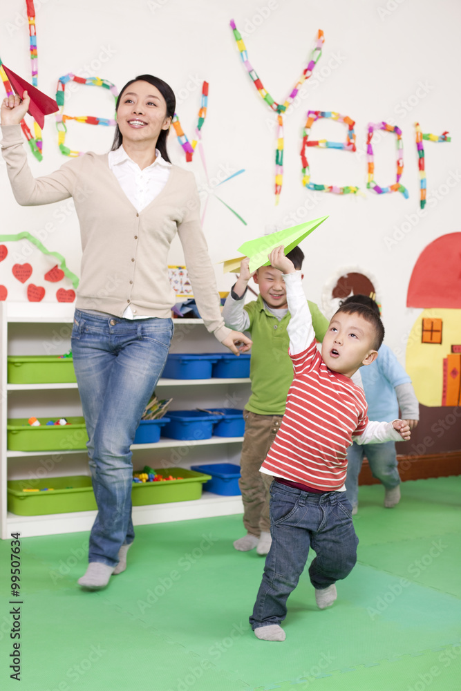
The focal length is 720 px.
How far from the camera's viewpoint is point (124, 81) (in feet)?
10.8

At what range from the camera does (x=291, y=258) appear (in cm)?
266

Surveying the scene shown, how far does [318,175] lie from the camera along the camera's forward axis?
12.8ft

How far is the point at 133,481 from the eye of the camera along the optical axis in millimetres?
3158

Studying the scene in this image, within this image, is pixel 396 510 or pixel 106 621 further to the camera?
pixel 396 510

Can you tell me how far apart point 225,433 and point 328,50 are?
2.15 metres

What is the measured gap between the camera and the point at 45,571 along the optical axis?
2426 mm

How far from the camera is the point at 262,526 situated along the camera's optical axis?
2676 millimetres

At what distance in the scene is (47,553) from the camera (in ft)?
8.66

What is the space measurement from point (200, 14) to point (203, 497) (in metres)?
2.31

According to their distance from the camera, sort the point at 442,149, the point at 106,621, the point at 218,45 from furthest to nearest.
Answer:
the point at 442,149 → the point at 218,45 → the point at 106,621

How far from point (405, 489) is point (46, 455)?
6.48ft

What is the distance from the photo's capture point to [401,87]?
418cm

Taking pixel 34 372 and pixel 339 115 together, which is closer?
pixel 34 372

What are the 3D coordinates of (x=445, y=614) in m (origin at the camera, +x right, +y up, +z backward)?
(0.63, -0.79, -2.12)

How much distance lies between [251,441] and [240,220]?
4.49 ft

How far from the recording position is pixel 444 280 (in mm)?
4379

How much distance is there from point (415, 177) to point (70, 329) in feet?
7.48

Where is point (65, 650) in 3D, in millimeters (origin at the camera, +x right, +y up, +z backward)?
(-405, -748, -1768)

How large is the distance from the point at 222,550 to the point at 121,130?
156cm

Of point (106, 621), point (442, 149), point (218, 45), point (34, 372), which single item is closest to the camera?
point (106, 621)

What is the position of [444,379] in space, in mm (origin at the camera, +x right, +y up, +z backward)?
(1302, -204, -4395)

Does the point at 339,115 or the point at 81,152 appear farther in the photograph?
the point at 339,115
